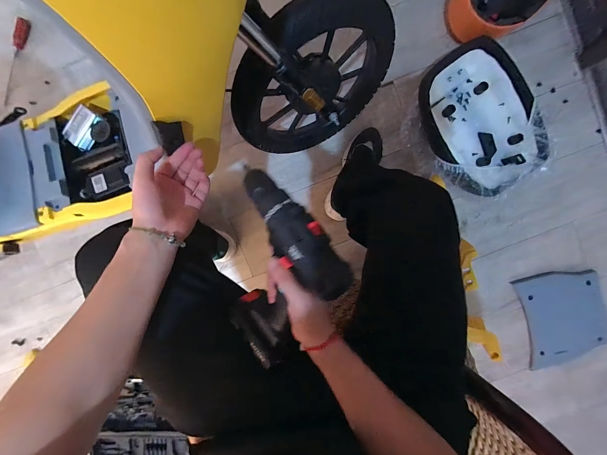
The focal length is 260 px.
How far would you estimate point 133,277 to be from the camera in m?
0.29

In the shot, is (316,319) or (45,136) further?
(45,136)

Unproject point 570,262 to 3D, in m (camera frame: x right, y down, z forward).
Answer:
(0.817, 0.106, 0.805)

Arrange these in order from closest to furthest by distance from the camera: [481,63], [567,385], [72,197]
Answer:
[72,197], [481,63], [567,385]

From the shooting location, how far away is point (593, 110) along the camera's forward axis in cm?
70.7

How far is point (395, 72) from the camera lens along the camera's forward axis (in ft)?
2.44

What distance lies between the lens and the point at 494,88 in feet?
2.23

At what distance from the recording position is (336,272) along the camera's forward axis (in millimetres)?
287

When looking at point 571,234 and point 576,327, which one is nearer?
point 571,234

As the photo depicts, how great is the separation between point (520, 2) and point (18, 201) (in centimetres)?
117.2

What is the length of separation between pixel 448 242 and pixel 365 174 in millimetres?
311

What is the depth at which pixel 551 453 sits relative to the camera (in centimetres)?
35.5

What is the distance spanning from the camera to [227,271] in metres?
0.83

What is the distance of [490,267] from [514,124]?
0.46 meters

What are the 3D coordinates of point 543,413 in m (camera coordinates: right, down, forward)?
(0.976, 0.755, 1.070)

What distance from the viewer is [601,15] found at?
0.70m

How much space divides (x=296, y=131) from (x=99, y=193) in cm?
47.3

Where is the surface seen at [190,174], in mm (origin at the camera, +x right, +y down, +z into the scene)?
(-165, -77, 385)

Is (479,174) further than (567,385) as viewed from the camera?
No

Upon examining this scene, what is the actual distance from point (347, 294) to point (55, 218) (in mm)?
603

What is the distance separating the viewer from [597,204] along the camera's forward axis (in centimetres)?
71.9

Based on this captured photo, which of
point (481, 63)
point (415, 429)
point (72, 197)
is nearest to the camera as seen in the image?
point (415, 429)

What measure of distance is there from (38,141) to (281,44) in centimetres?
54.2
